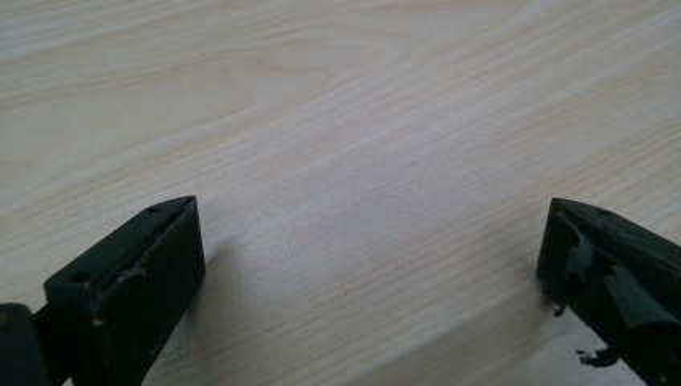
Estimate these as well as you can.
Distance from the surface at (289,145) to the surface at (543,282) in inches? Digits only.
3

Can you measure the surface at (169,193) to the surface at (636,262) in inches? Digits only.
5

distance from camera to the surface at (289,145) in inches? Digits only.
5

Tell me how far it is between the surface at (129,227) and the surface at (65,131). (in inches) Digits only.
3

